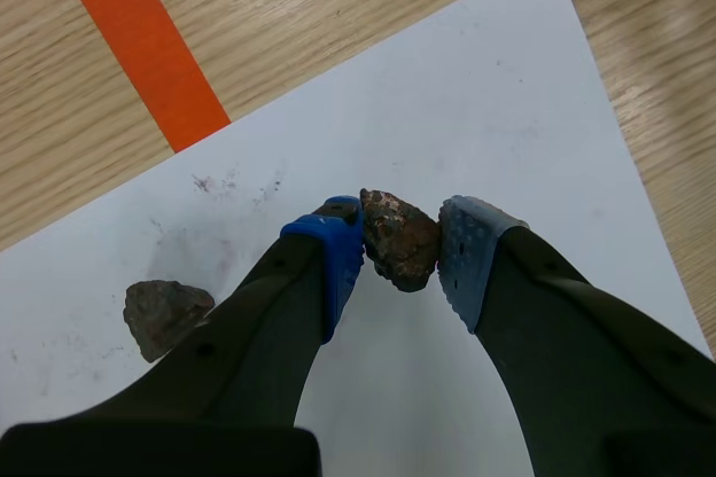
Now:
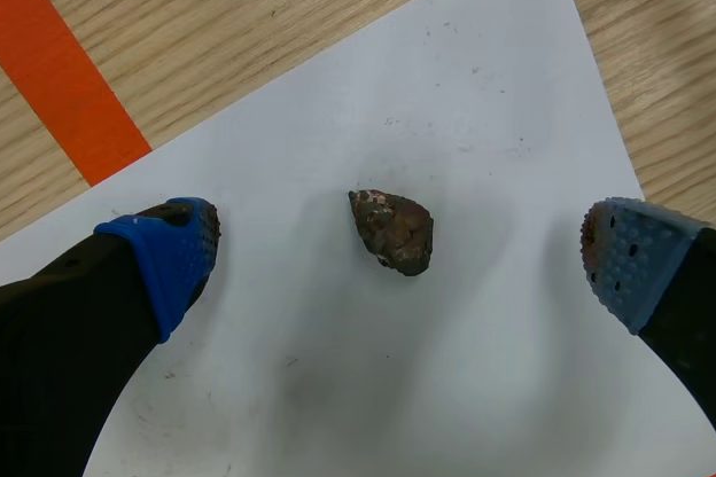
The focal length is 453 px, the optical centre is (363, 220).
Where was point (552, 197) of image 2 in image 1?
[562, 171]
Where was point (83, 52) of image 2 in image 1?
[180, 38]
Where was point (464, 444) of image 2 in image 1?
[491, 401]
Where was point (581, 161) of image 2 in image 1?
[585, 140]
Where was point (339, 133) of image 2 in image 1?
[388, 112]
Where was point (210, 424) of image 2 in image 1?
hidden
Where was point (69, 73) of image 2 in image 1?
[167, 56]
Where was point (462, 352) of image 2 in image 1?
hidden
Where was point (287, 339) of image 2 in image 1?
hidden
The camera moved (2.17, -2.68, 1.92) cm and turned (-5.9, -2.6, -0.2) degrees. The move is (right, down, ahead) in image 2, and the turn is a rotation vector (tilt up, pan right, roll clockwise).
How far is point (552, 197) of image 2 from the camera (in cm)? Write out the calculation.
Match in image 1: (562, 171)
Lens distortion: small
With the camera's turn undone = (562, 171) rotated by (5.9, 2.6, 0.2) degrees = (591, 122)
Shift in y = 122 − 197 = -75 px
Pixels from centre = 122 − 220 = -98 px
Depth = (focal length × move down − pixels from centre × move ahead) / shift = (453 × (-2.68) − (-98) × 1.92) / (-75) = (-1214.04 − (-188.16)) / (-75) = -1025.88 / (-75) = 13.7 cm
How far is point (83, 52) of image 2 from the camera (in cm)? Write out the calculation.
Match in image 1: (180, 38)
Lens distortion: small
With the camera's turn undone = (180, 38) rotated by (5.9, 2.6, 0.2) degrees = (196, -16)
Shift in x = 196 − 83 = 113 px
Pixels from centre = 196 − 363 = -167 px
Depth = (focal length × move right − pixels from centre × move ahead) / shift = (453 × 2.17 − (-167) × 1.92) / 113 = (983.01 − (-320.64)) / 113 = 1303.65 / 113 = 11.5 cm
